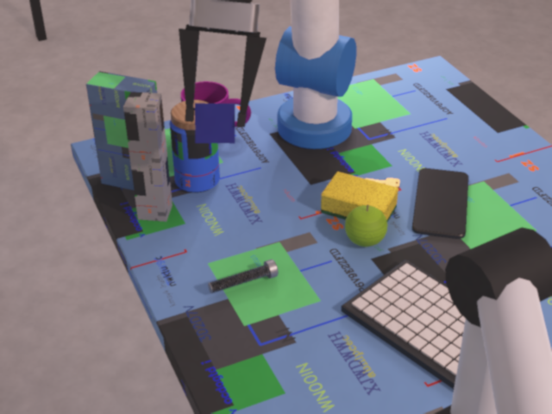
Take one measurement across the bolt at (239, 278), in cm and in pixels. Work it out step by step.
Real span ~ 9.7 cm
Edges: (209, 289), (277, 266)
Span in the image = sqrt((277 - 209)**2 + (289 - 266)**2) = 72 px
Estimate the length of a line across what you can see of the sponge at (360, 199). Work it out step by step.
Real span ~ 10.8 cm
Edges: (323, 190), (394, 209)
Span in the image = sqrt((394 - 323)**2 + (209 - 190)**2) = 73 px
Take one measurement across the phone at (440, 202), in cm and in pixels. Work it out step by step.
Real span ~ 7.5 cm
Edges: (416, 200), (466, 206)
Span in the image = sqrt((466 - 416)**2 + (206 - 200)**2) = 50 px
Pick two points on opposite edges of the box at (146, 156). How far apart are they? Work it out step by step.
Real span ~ 5.2 cm
Edges: (130, 158), (167, 154)
Span in the image = sqrt((167 - 130)**2 + (158 - 154)**2) = 37 px
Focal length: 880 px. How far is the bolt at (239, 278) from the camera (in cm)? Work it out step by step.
Distance from the camera = focal length * real span / span in the image = 880 * 9.7 / 72 = 118.6 cm
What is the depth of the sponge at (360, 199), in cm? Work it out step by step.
Distance from the camera = focal length * real span / span in the image = 880 * 10.8 / 73 = 130.2 cm
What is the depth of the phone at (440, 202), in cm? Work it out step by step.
Distance from the camera = focal length * real span / span in the image = 880 * 7.5 / 50 = 132.0 cm
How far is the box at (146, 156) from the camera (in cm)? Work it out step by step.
Distance from the camera = focal length * real span / span in the image = 880 * 5.2 / 37 = 123.7 cm
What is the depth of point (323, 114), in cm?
143.3
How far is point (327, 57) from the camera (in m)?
1.357
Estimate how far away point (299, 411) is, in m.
1.019
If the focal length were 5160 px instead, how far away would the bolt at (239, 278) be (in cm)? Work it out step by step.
Distance from the camera = focal length * real span / span in the image = 5160 * 9.7 / 72 = 695.2 cm
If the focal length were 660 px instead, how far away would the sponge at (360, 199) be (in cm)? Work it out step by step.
Distance from the camera = focal length * real span / span in the image = 660 * 10.8 / 73 = 97.6 cm
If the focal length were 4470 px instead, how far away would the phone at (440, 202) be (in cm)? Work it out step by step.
Distance from the camera = focal length * real span / span in the image = 4470 * 7.5 / 50 = 670.5 cm
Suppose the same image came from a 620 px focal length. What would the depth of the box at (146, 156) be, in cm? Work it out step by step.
Distance from the camera = focal length * real span / span in the image = 620 * 5.2 / 37 = 87.1 cm
